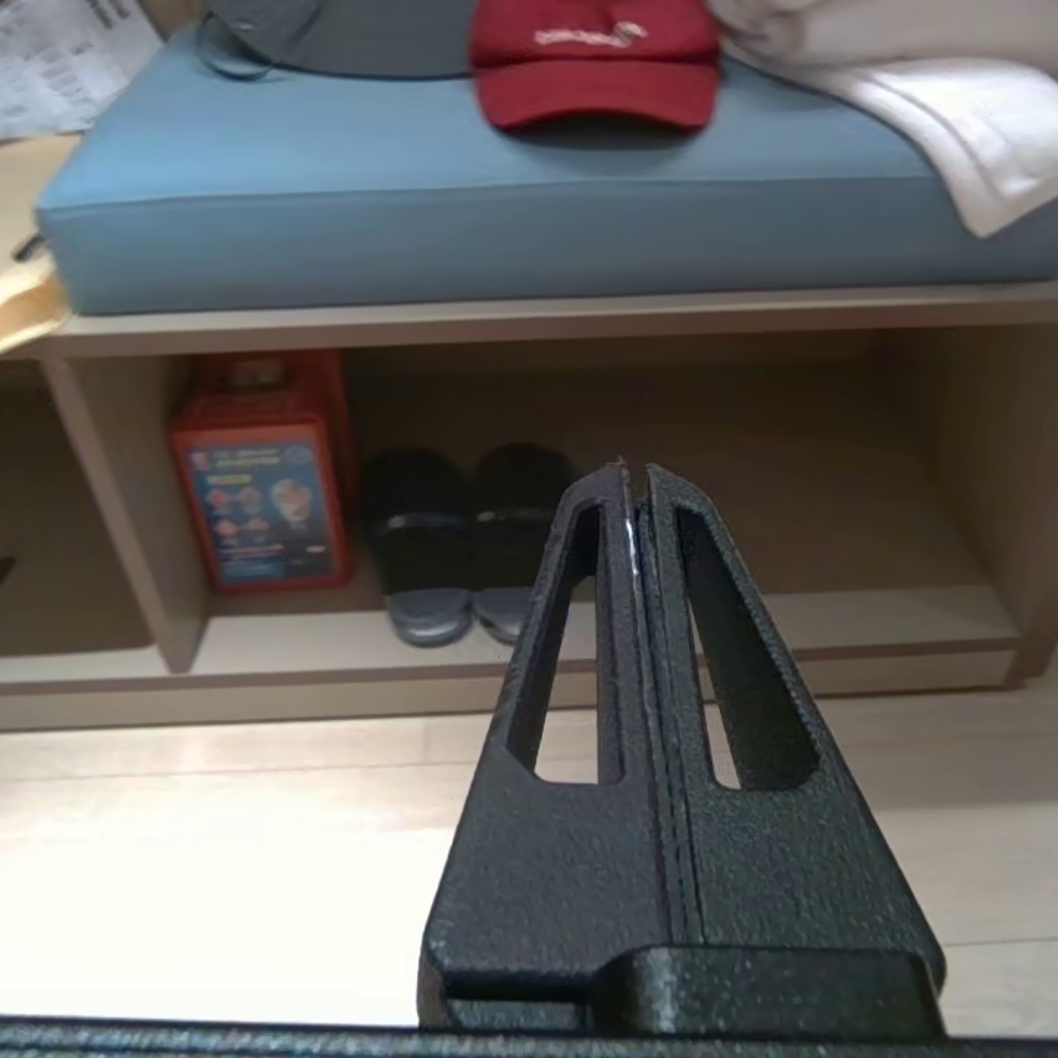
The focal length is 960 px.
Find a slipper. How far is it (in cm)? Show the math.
Location: (412, 479)
Opposite edges: (371, 548), (468, 546)
Apparent span = √((468 - 371)² + (548 - 546)²) = 97 px
True span ≈ 9.6 cm
Depth = focal length × true span / apparent span = 960 × 9.6 / 97 = 95.0 cm
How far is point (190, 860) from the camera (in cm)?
81.8
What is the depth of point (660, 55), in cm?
67.5
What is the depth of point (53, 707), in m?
0.899
